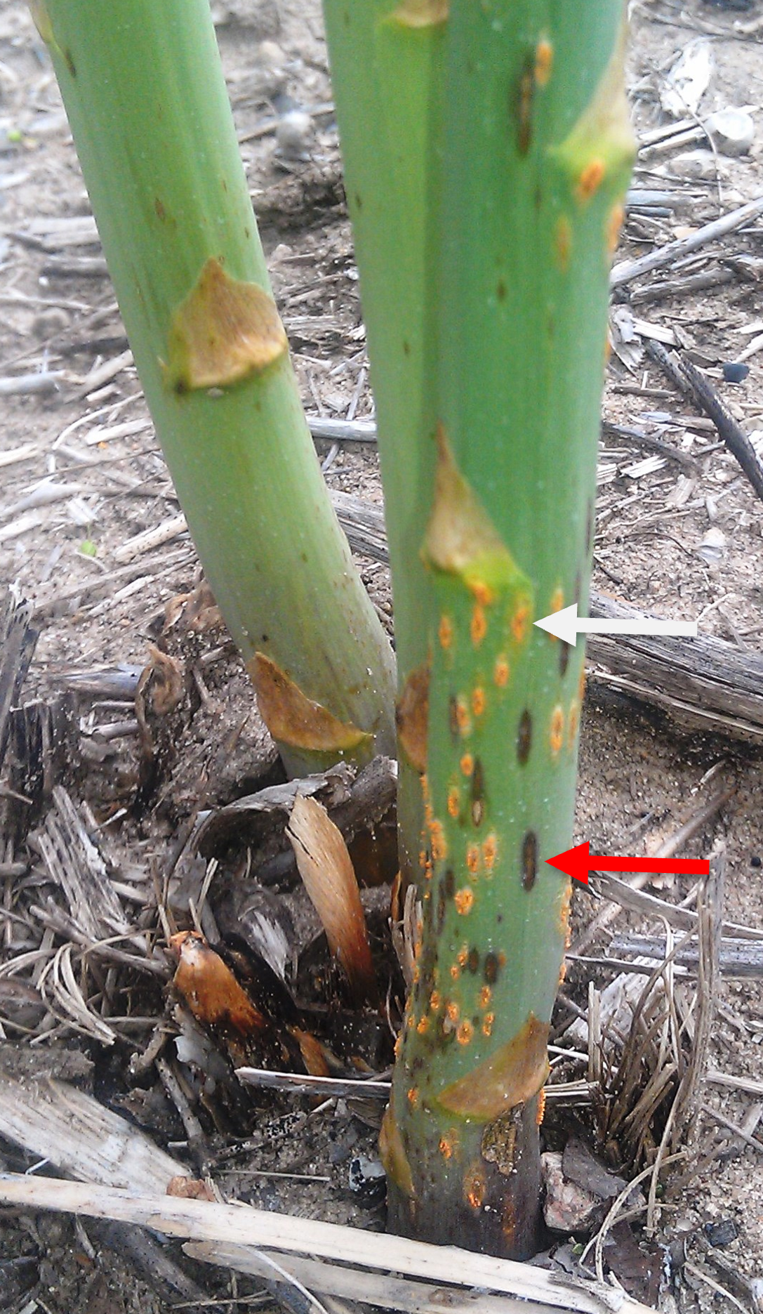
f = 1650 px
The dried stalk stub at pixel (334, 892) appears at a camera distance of six inches.
